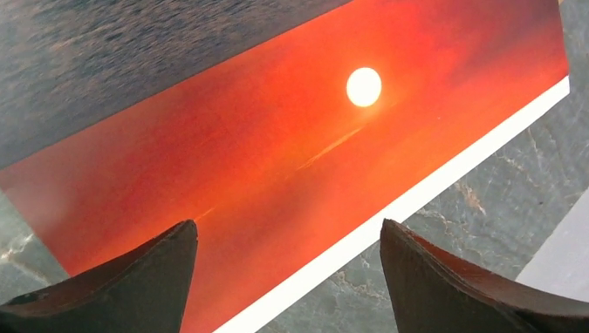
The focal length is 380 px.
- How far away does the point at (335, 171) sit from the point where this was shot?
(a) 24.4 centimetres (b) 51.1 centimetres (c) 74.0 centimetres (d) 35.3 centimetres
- (a) 24.4 centimetres
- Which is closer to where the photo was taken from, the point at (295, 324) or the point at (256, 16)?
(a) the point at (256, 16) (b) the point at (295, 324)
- (a) the point at (256, 16)
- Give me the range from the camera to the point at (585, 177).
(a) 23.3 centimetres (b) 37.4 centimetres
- (b) 37.4 centimetres
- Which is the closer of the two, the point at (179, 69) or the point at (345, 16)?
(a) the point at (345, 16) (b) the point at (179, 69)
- (b) the point at (179, 69)
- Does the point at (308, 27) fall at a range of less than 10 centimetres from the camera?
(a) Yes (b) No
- (b) No
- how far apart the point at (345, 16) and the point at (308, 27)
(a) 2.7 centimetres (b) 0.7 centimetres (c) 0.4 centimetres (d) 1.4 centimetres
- (a) 2.7 centimetres
